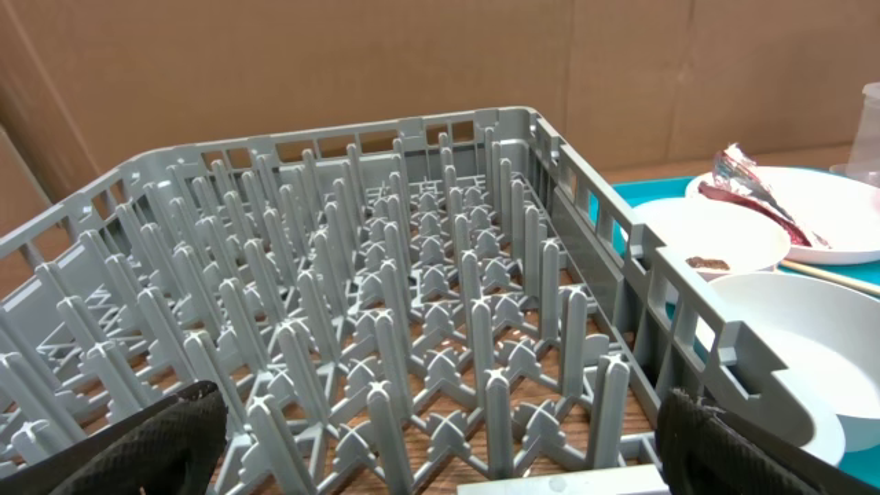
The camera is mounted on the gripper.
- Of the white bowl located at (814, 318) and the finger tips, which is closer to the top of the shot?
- the white bowl located at (814, 318)
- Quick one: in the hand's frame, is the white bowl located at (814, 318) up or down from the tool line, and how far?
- down by 10.0 cm
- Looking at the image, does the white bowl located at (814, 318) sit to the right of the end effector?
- yes
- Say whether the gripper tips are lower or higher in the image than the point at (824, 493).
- higher
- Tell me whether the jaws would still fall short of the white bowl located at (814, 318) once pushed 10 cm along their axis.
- yes
